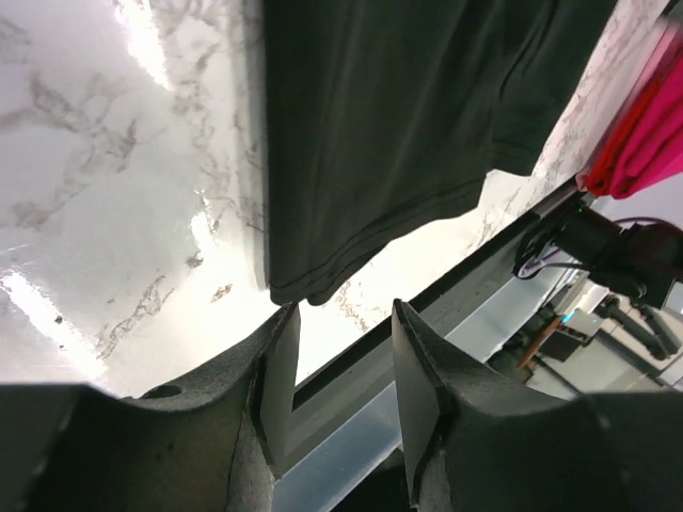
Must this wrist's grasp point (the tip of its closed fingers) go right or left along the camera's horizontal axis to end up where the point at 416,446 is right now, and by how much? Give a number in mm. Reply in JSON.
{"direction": "right", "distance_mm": 17}

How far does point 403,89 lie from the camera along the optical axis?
16.1 centimetres

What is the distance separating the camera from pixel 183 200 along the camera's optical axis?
0.13 m

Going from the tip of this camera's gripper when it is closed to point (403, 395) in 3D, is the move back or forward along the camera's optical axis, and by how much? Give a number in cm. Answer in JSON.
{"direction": "back", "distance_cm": 3.2}

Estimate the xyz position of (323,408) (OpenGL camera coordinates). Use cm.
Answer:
(-2.0, -12.9, -35.7)

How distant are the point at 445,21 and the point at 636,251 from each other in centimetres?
42.9

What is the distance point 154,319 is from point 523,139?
233mm

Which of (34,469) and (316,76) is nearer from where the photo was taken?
(34,469)

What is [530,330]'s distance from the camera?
355.0 centimetres

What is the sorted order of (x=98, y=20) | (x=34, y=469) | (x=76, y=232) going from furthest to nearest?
1. (x=76, y=232)
2. (x=98, y=20)
3. (x=34, y=469)

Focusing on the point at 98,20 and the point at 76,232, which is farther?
the point at 76,232

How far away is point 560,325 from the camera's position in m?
3.54

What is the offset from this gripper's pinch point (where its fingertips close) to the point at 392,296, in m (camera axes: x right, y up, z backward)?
(0.035, -0.010, -0.162)

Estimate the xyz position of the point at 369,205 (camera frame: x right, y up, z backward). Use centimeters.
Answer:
(1.0, 2.4, -19.3)

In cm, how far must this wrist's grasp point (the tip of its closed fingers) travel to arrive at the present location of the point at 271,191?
4.9

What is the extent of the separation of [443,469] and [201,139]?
10.6 centimetres

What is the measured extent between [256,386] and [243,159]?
0.08 metres

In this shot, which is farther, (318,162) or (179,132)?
(318,162)

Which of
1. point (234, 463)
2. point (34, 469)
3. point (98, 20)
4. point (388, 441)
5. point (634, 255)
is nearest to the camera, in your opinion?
point (34, 469)

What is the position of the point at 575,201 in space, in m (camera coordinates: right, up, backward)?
(0.282, 0.070, -0.513)

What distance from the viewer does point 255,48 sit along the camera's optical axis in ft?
0.38

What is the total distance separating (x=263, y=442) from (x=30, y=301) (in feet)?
0.27

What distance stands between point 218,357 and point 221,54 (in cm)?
7.9

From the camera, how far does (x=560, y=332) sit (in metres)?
3.56

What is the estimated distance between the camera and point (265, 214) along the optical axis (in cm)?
16.2

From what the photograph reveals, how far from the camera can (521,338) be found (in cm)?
358.1

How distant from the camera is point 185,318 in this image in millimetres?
167
